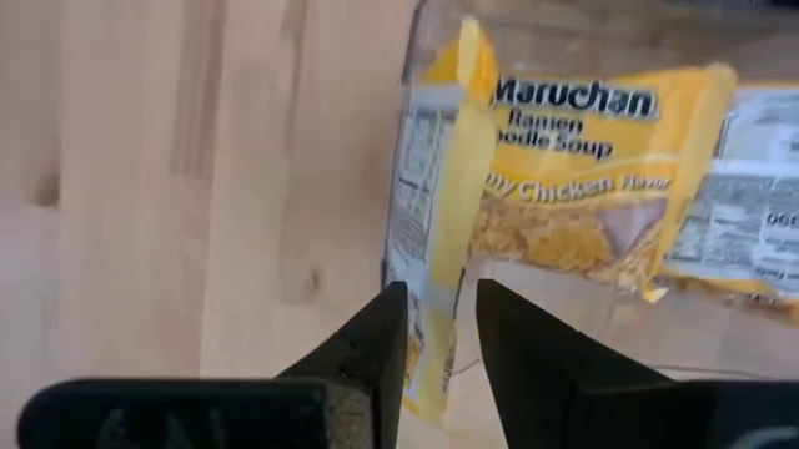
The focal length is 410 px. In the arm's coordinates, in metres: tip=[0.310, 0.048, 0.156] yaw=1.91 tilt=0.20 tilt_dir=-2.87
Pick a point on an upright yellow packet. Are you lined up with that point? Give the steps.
Upright yellow packet: pixel (430, 250)
Where the gripper would land: (438, 286)
Error right in the image: about -0.003 m
Error up in the image: about 0.010 m
Image right, in the arm's axes = (cos(yaw), sin(yaw)) = (cos(1.91), sin(1.91)) = (-0.333, 0.943)
Image up, in the arm's axes = (-sin(yaw), cos(yaw)) = (-0.943, -0.333)
Move = error right * image right + error up * image up = -0.003 * (-0.333, 0.943) + 0.010 * (-0.943, -0.333) = (-0.008, -0.006) m
Goal = tip + move = (0.310, 0.048) + (-0.008, -0.006) = (0.302, 0.042) m
Distance to move = sqrt((-0.008)^2 + (-0.006)^2) = 0.010 m
Lined up (within 0.02 m)? 0.010 < 0.02, so yes
